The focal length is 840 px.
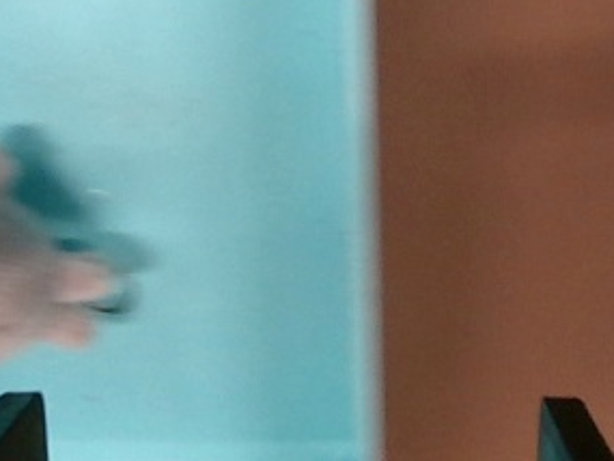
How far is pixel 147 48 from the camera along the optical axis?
13.78 inches

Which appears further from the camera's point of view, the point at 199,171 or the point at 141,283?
the point at 141,283

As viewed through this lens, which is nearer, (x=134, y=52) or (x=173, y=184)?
(x=134, y=52)

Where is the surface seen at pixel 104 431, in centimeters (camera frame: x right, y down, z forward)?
(-10.2, 10.0, 44.1)

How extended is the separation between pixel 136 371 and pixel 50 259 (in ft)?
0.300

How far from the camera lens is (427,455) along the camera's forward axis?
43.7 cm

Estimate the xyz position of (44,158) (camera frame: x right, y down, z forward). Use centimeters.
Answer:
(-11.7, -3.3, 37.5)

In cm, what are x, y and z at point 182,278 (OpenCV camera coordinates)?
(-5.8, 2.2, 39.8)

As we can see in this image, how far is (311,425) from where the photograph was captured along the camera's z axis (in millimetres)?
432

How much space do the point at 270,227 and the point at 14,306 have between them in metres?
0.112

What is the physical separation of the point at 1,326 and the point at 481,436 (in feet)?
0.770

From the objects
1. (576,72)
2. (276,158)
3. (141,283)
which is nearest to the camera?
(576,72)

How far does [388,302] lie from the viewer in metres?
0.398

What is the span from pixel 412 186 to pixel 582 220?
7.9cm

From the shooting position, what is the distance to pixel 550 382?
41.3 centimetres

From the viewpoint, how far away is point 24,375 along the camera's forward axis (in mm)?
428

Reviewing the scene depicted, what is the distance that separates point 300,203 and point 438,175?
0.063 metres

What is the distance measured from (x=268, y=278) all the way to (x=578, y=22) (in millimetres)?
180

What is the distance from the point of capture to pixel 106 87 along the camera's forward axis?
0.359 m

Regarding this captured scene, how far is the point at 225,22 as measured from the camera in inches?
13.52

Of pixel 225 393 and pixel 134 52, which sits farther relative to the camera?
pixel 225 393

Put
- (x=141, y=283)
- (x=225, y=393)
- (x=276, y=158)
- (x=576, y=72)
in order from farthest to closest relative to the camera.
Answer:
(x=225, y=393)
(x=141, y=283)
(x=276, y=158)
(x=576, y=72)

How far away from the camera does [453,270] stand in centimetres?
38.9
